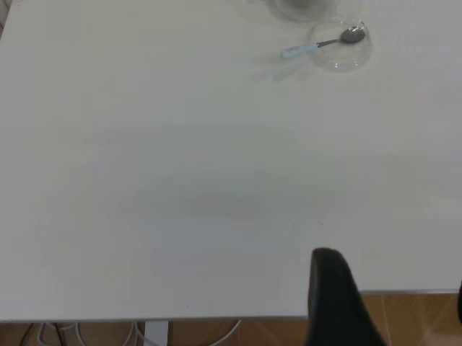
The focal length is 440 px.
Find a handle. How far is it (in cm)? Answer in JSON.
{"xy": [294, 52], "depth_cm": 59.5}
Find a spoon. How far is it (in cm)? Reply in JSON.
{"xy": [355, 34], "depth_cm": 60.6}
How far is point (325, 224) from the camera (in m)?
0.491
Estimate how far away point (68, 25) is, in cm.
61.5
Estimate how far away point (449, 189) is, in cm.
50.9
